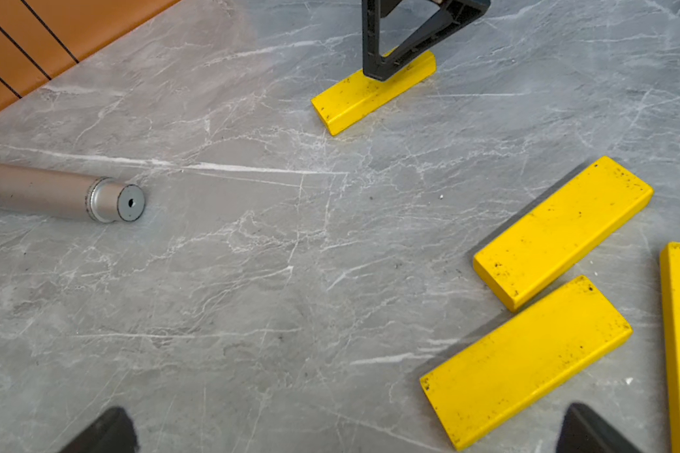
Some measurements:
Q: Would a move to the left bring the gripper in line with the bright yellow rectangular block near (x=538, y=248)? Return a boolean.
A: False
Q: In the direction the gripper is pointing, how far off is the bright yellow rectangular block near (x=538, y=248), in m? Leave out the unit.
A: 0.119
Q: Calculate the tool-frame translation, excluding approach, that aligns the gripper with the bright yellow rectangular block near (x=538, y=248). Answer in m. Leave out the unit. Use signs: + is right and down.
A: (0.095, 0.040)
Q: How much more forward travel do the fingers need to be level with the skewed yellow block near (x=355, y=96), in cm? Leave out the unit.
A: 23.9
